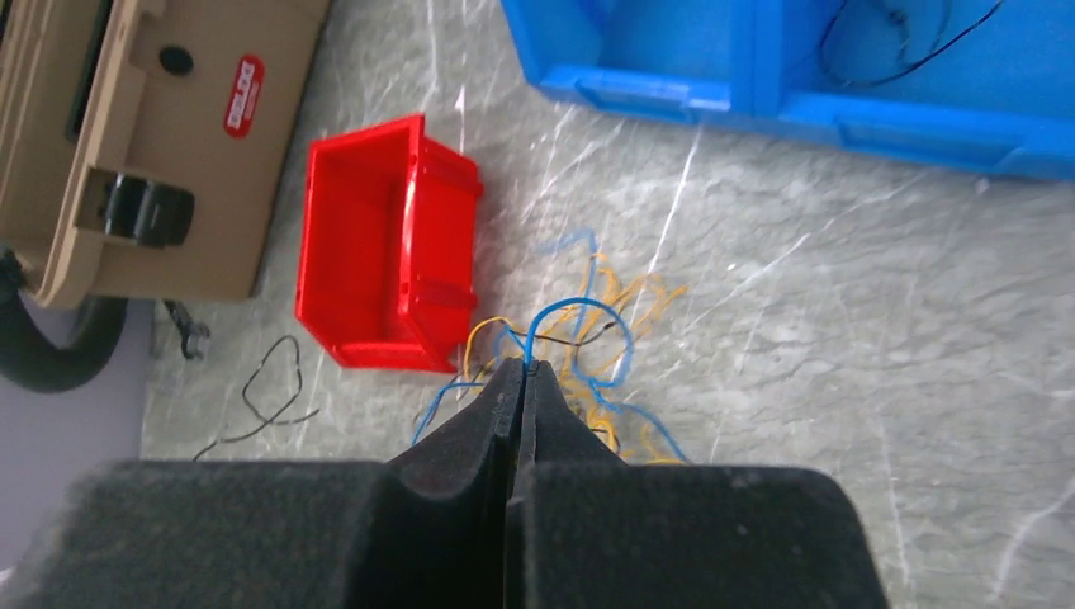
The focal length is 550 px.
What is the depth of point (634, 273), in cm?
36.8
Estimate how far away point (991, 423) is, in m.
0.265
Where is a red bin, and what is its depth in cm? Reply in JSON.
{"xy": [378, 286], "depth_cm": 48.1}
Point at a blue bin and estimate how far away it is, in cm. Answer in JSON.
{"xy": [692, 62], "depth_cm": 36.1}
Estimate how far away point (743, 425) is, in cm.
32.3
